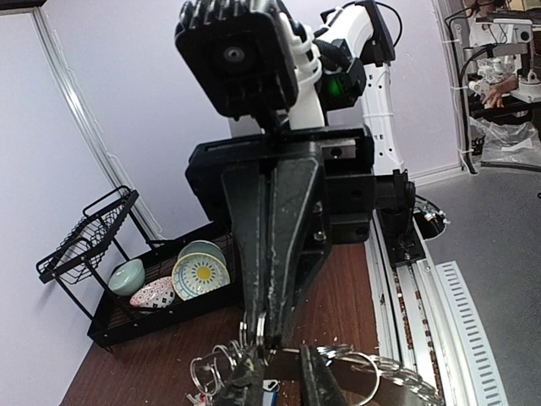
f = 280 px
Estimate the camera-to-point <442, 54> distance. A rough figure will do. 52 centimetres.
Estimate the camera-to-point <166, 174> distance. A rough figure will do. 83 centimetres.
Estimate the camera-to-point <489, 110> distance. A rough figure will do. 87 centimetres.
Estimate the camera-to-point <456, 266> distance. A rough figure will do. 42 centimetres.
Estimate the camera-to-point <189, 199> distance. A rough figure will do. 86 centimetres.
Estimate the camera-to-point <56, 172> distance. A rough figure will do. 63 centimetres.
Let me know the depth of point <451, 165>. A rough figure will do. Roughly 66 centimetres.
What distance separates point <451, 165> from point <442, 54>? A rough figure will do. Looks like 29 centimetres.
